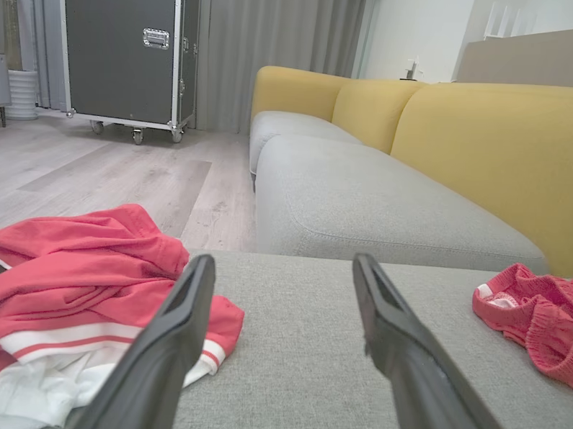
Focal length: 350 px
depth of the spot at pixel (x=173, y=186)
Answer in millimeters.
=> 1747mm.
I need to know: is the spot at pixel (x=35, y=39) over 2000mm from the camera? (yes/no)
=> Yes.
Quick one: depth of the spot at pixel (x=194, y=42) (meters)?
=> 2.907m.
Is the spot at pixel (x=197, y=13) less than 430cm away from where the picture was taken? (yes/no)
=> Yes.
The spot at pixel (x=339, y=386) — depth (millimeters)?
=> 234mm.
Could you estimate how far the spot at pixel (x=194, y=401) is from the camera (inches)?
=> 8.1in.
